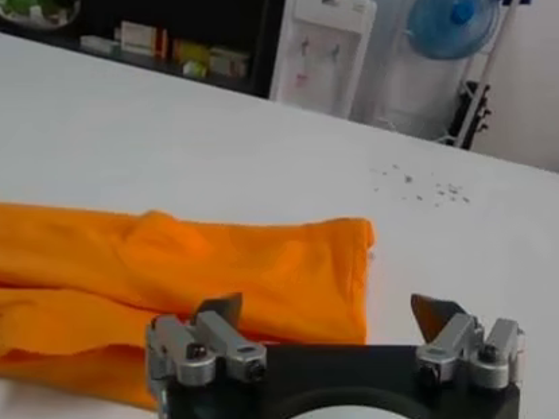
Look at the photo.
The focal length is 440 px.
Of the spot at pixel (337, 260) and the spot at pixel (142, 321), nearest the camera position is the spot at pixel (142, 321).
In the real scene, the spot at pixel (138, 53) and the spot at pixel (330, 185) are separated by 164.3 cm, point to point.
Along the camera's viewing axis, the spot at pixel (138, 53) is 185.0 cm out.
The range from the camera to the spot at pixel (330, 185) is 47.3 cm.
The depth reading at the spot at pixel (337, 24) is 143.4 cm.
